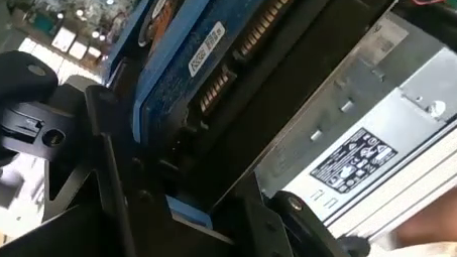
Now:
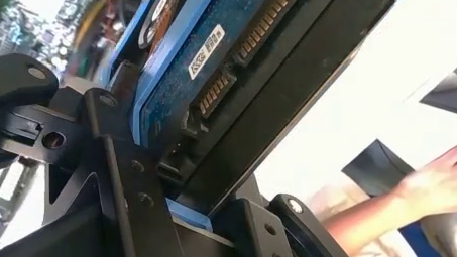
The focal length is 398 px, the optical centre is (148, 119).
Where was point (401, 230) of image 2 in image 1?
out of view
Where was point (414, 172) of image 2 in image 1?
out of view
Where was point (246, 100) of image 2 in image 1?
moved
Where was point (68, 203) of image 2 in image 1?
on the gripper
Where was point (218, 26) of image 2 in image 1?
moved
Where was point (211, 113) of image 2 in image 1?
moved
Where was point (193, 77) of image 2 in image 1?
moved
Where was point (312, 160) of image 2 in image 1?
out of view
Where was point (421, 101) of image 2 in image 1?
out of view
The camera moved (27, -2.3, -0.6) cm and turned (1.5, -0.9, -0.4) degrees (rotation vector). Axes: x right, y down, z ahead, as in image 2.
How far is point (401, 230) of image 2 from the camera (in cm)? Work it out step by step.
In image 1: out of view, so can't triangulate
Depth ~ 84.6 cm
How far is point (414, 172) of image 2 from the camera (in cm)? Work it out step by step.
In image 1: out of view, so can't triangulate
Depth ~ 73.6 cm
